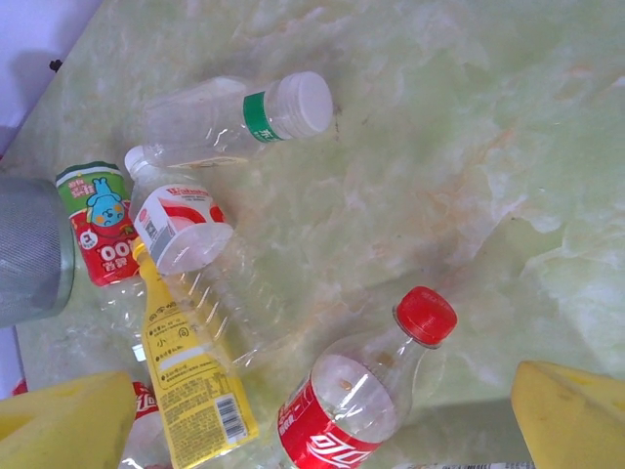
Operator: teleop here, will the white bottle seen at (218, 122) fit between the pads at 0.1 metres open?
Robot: yes
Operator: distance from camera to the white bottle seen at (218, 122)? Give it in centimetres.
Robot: Its depth is about 27.0 centimetres.
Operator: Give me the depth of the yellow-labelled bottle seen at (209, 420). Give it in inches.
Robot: It's about 10.9 inches away.
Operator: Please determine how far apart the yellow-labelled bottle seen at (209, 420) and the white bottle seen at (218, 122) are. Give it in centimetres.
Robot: I get 21.6 centimetres.
